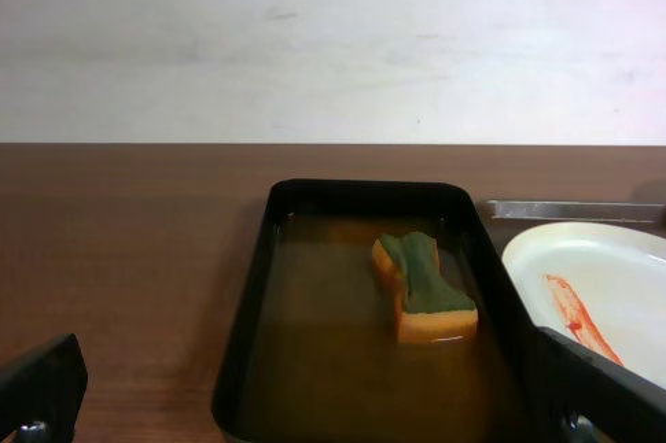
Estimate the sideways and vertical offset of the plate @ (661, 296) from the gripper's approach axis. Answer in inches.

11.1 in to the right / 6.0 in down.

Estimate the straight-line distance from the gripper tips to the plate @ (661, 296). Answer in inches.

About 15.1 in.

